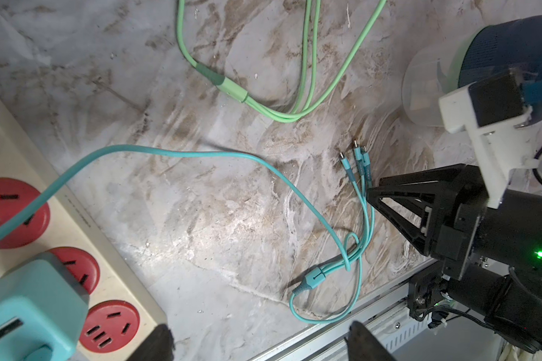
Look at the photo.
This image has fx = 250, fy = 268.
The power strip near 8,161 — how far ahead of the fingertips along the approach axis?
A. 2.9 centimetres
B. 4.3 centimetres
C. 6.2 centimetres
C
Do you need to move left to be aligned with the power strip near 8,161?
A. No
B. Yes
B
